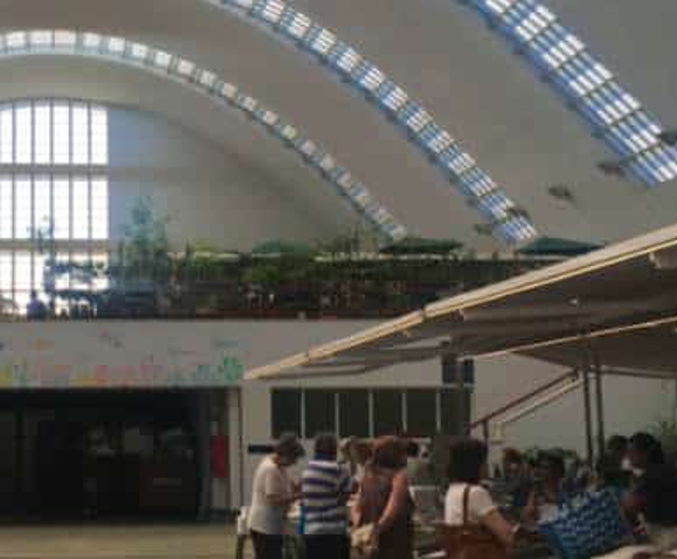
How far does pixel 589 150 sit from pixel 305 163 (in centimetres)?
1858

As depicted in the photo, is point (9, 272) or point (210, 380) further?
point (9, 272)

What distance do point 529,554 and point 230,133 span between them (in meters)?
48.5

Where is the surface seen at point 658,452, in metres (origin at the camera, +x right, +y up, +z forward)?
(2.32, -1.26, 11.40)

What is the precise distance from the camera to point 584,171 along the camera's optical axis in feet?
137

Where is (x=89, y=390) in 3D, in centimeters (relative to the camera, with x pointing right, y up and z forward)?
(-566, -254, 3371)

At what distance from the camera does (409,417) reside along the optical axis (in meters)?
31.8

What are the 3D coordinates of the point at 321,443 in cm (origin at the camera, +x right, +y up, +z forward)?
(-14, -132, 1221)

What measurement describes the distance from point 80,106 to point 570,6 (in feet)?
91.9

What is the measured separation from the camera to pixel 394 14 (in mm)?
39861

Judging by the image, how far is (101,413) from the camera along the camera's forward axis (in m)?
35.5

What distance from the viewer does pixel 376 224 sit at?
56.8 m

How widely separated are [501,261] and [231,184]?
29.9 m

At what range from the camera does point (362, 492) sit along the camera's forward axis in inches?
446

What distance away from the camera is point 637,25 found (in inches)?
1321

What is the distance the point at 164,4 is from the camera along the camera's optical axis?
46.6 m

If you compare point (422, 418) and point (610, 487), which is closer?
point (610, 487)

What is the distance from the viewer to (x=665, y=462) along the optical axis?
36.0 feet

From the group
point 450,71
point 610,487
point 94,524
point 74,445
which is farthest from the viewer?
point 450,71

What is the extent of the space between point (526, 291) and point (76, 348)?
71.2ft

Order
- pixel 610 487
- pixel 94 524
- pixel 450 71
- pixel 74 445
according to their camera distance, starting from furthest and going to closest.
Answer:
pixel 450 71 → pixel 74 445 → pixel 94 524 → pixel 610 487

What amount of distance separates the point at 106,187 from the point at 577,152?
72.4 feet

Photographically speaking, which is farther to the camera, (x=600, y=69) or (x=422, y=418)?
(x=600, y=69)
